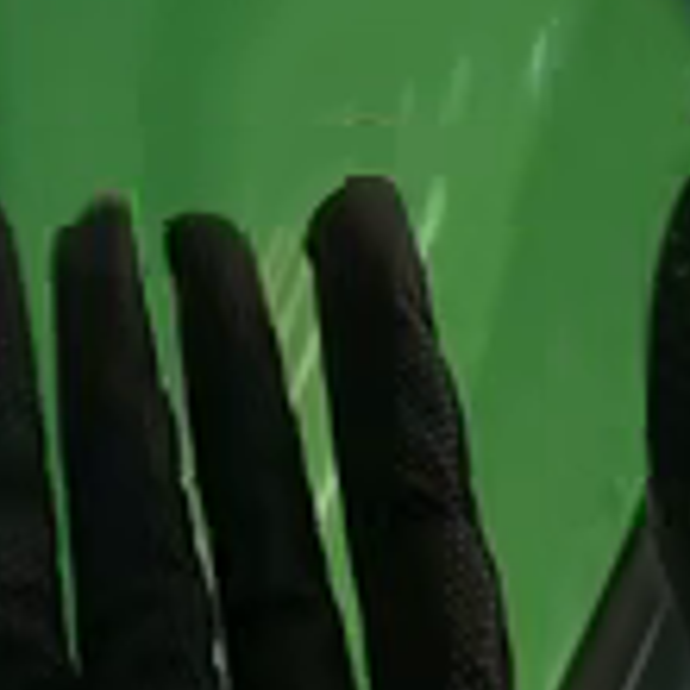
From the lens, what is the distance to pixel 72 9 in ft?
3.77

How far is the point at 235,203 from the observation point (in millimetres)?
1242

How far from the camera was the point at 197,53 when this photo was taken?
3.954 feet

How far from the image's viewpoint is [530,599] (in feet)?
4.59

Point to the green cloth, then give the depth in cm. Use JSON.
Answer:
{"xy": [216, 9], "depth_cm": 120.6}

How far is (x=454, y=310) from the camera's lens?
1334 millimetres

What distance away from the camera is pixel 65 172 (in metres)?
1.17

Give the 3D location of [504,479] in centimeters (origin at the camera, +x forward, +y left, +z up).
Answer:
(138.1, -29.6, -14.5)

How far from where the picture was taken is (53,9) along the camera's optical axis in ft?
3.74

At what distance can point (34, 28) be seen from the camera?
1.13 metres
